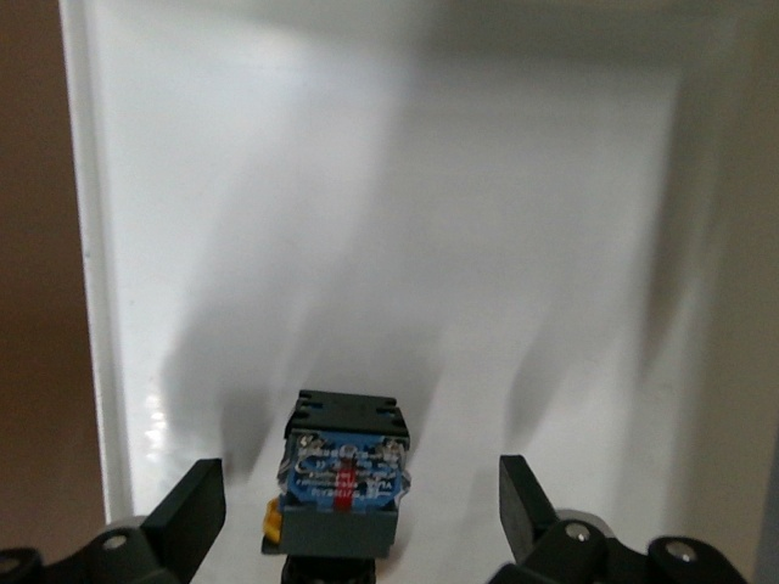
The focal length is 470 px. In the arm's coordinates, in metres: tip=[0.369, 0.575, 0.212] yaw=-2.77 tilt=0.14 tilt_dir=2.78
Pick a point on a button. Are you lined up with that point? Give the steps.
Button: pixel (343, 476)
Spot straight below the gripper: (361, 465)
Error right in the image: about -0.006 m
Error up in the image: about 0.011 m (measured parallel to the ground, though from here the point appears below the landing spot)
Image right, in the arm's axes = (cos(yaw), sin(yaw)) = (cos(-2.77), sin(-2.77)) = (-0.932, -0.363)
Image up, in the arm's axes = (-sin(yaw), cos(yaw)) = (0.363, -0.932)
Move = error right * image right + error up * image up = -0.006 * (-0.932, -0.363) + 0.011 * (0.363, -0.932) = (0.010, -0.008) m
Goal = tip + move = (0.369, 0.575) + (0.010, -0.008) = (0.379, 0.567) m
Distance to move = sqrt(0.010^2 + (-0.008)^2) = 0.013 m
Lined up (within 0.02 m)? 0.013 < 0.02, so yes
